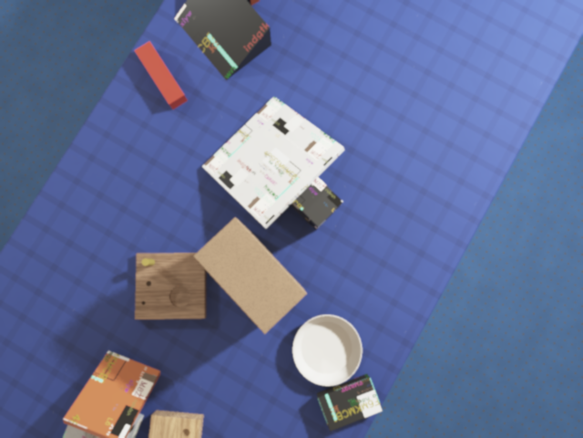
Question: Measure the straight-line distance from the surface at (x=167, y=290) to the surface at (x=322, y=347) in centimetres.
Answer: 22.2 cm

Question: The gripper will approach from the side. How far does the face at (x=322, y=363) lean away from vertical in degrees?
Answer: 90 degrees

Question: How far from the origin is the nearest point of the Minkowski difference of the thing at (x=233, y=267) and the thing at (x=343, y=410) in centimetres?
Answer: 11.4 cm

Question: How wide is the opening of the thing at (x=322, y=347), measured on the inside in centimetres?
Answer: 8.8 cm

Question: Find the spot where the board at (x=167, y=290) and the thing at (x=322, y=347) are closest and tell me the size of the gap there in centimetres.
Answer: 12.2 cm

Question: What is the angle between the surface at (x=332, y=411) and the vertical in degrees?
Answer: 90 degrees

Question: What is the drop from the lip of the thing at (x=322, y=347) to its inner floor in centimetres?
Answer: 1.9 cm

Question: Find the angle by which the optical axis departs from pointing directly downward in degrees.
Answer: 6 degrees

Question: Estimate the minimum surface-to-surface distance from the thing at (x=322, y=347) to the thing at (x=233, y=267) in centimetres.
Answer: 3.3 cm

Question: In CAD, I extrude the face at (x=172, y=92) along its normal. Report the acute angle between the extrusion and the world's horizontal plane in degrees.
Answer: 90 degrees

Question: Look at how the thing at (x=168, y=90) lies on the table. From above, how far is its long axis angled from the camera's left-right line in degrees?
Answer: 57 degrees

